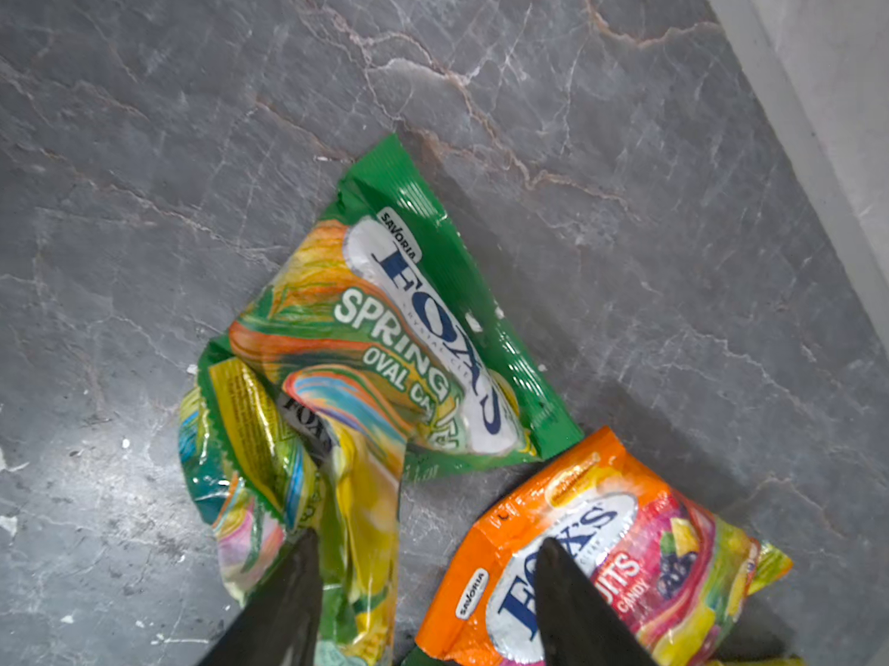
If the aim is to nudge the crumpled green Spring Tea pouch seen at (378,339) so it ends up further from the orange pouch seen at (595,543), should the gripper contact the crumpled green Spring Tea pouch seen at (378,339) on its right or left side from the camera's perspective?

Right

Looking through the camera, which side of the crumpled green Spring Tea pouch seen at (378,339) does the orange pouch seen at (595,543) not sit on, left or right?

Left

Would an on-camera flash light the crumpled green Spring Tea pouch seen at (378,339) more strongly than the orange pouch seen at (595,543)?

Yes

